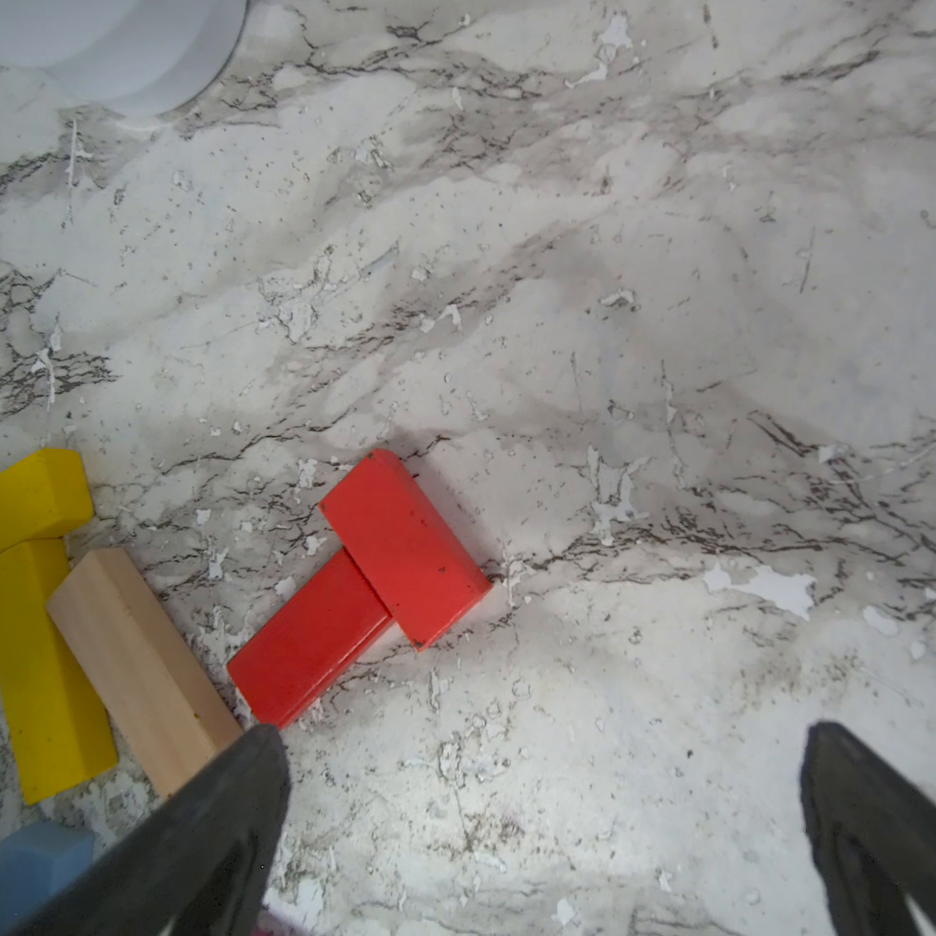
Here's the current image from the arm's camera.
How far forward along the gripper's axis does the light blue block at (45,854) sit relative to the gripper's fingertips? 54 millimetres.
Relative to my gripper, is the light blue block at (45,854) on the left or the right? Left.
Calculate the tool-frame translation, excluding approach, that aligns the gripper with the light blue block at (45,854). Left 185 millimetres, down 129 millimetres.
